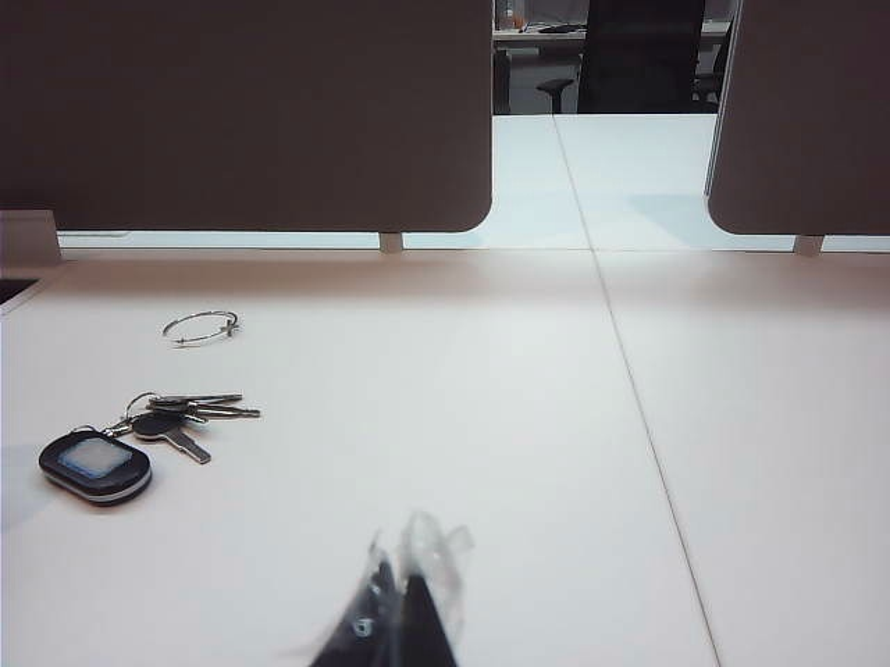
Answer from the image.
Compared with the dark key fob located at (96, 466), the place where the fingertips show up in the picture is lower.
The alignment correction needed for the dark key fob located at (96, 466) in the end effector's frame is 18.4 cm to the left and 14.5 cm down.
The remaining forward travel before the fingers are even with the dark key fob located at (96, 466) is 19.5 cm.
